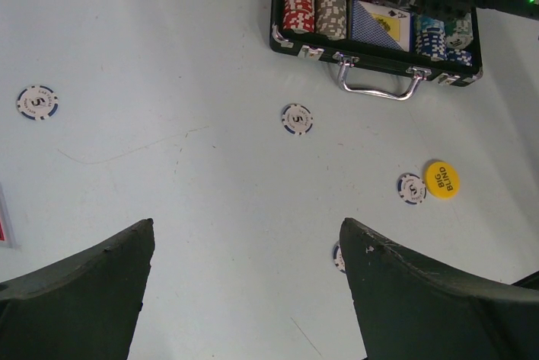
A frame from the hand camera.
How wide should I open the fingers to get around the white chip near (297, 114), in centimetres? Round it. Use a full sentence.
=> The physical width of the white chip near (297, 114) comes out to 4cm.
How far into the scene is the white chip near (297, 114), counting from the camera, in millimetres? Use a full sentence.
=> The distance from the camera to the white chip near (297, 114) is 414mm.
